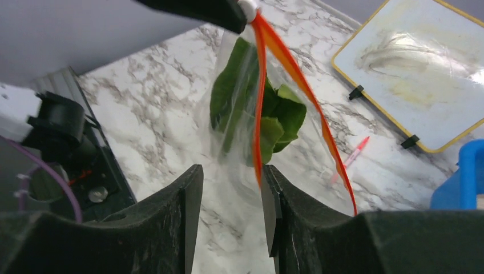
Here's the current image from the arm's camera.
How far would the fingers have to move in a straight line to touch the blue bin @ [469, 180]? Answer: 0.345 metres
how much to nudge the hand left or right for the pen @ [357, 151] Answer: Right 0.228 metres
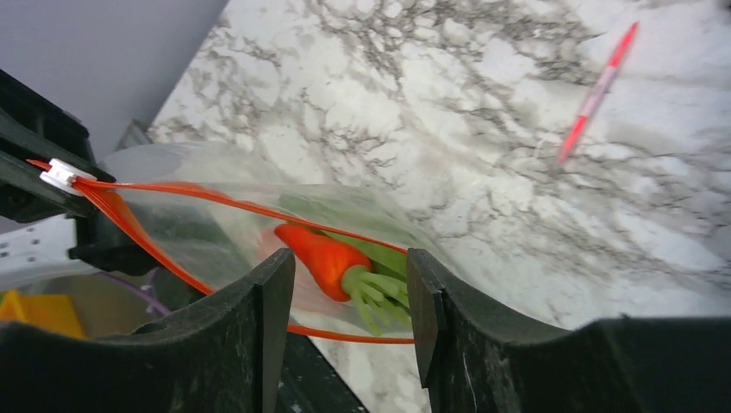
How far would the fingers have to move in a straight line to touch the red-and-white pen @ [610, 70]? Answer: 0.309 metres
